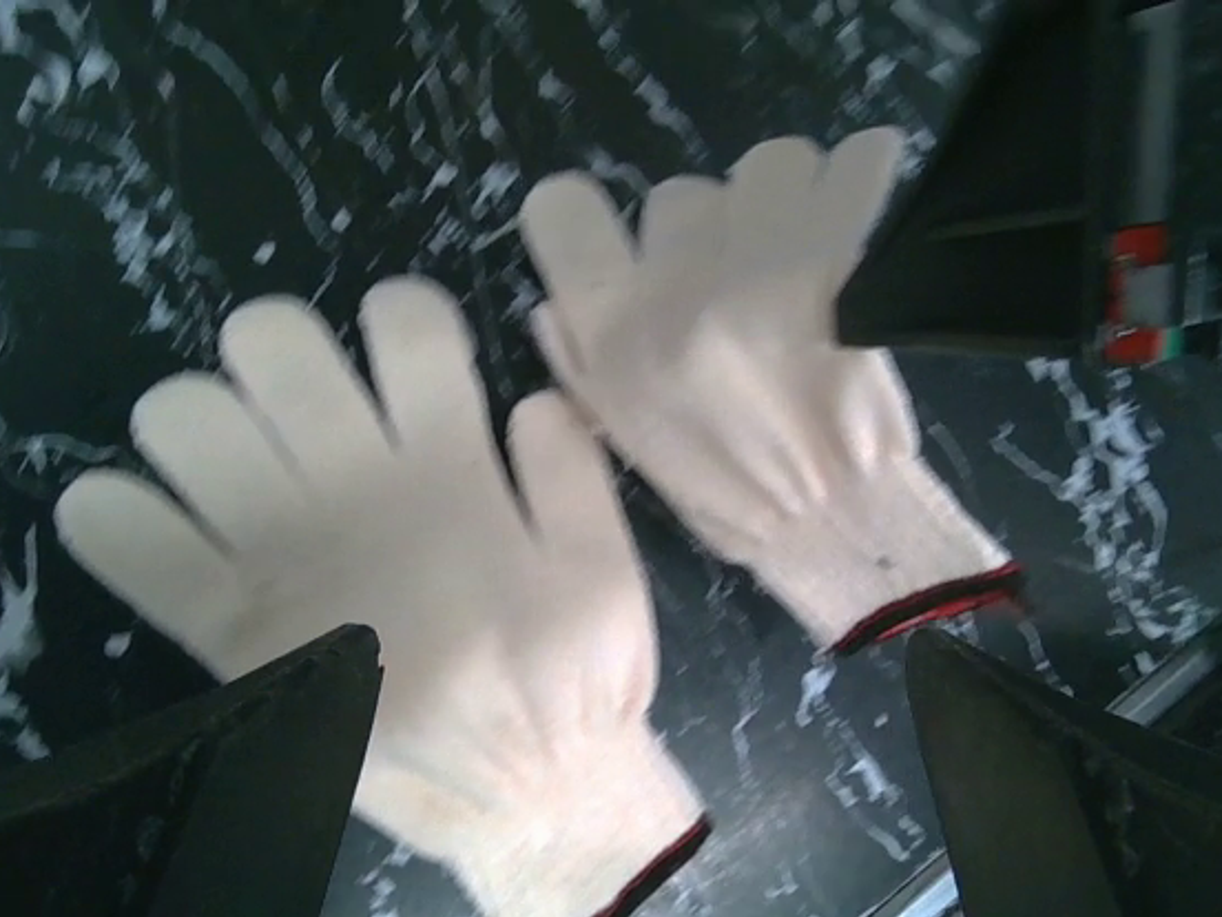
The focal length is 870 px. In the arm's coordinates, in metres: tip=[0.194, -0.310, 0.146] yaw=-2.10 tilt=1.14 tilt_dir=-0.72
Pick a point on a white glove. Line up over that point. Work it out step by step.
White glove: at (339, 508)
Spot straight below the gripper: (482, 690)
Offset right in the image ~ -0.046 m
Offset up in the image ~ 0.052 m
Image right, in the arm's axes = (cos(yaw), sin(yaw)) = (cos(-2.10), sin(-2.10)) = (-0.505, -0.863)
Image up, in the arm's axes = (-sin(yaw), cos(yaw)) = (0.863, -0.505)
Move = offset right * image right + offset up * image up = -0.046 * (-0.505, -0.863) + 0.052 * (0.863, -0.505) = (0.068, 0.013) m
New position = tip + move = (0.194, -0.310) + (0.068, 0.013) = (0.262, -0.297) m
Distance to move = sqrt(0.068**2 + 0.013**2) = 0.069 m
Lined up before moving (within 0.02 m)? 0.069 >= 0.02, so no
